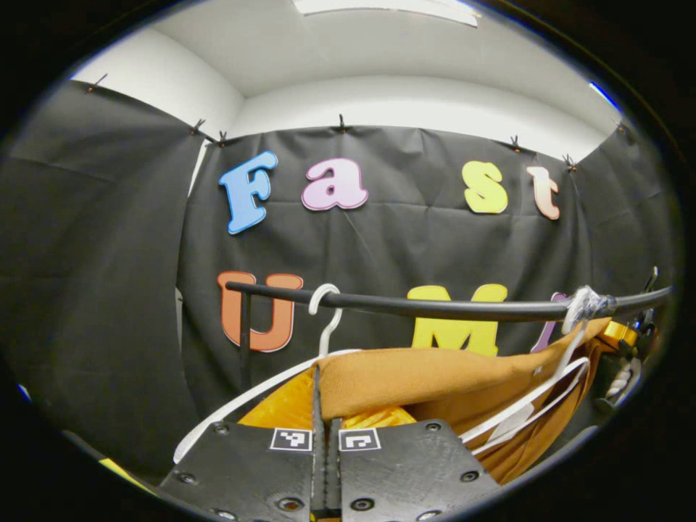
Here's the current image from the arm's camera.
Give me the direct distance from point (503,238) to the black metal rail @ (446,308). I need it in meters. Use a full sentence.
The actual distance between point (503,238) and the black metal rail @ (446,308) is close to 0.65 m.
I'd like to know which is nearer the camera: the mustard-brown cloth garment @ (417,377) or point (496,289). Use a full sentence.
Comparing how far the mustard-brown cloth garment @ (417,377) and point (496,289) are from the camera, the nearer is the mustard-brown cloth garment @ (417,377).
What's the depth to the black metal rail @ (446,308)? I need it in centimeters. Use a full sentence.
Looking through the camera, the black metal rail @ (446,308) is about 16 cm away.
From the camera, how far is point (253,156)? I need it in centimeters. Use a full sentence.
Measured from the camera, point (253,156) is 75 cm away.
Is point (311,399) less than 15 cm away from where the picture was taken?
yes
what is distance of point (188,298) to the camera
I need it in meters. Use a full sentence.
Seen from the camera, point (188,298) lies at a depth of 0.68 m.
